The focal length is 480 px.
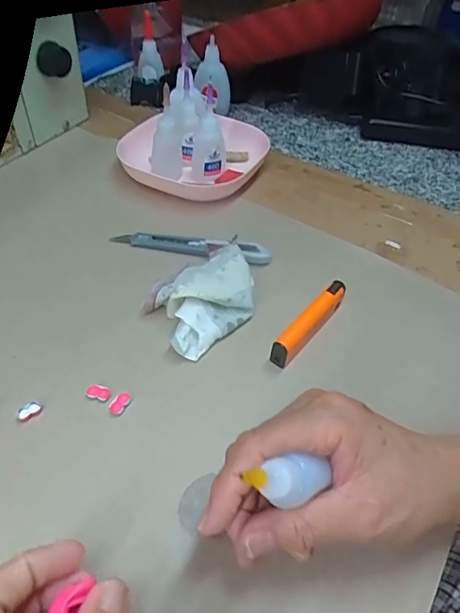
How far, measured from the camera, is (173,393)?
0.315 metres

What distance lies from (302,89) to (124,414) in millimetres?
490

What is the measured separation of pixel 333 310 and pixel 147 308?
0.452 ft

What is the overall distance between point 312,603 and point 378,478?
7.8cm

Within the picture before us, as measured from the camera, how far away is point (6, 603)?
0.593 ft

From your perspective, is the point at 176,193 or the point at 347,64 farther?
the point at 347,64

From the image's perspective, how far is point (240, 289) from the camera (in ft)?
1.140

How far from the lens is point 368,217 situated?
0.459 m

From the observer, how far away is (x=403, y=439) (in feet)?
0.738

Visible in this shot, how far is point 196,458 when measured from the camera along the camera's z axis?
0.944 feet

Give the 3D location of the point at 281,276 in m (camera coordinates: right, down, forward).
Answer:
(0.049, -0.028, 0.447)

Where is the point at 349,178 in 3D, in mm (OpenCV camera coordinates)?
(127, -136, 507)

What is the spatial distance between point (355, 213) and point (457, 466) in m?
0.288

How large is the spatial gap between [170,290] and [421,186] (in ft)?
1.083

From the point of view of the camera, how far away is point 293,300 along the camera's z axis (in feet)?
1.478

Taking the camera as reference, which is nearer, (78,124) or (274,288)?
(274,288)

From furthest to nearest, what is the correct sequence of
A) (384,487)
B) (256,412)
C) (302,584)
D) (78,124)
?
(78,124)
(256,412)
(302,584)
(384,487)

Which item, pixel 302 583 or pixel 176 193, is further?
pixel 176 193

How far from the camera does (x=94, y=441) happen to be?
0.952 feet

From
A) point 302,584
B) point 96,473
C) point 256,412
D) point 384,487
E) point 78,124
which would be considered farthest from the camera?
point 78,124

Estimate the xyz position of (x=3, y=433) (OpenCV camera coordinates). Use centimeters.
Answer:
(-13.8, 7.7, 28.9)

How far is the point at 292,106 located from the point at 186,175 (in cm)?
23.2

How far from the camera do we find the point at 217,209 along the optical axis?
44.8cm
